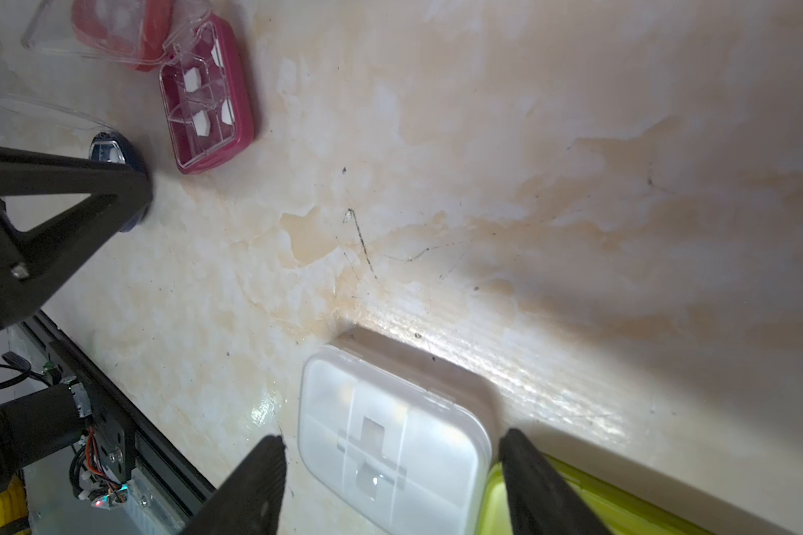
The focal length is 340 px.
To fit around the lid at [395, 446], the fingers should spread 9.7 centimetres.
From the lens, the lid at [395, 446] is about 15.4 centimetres away.
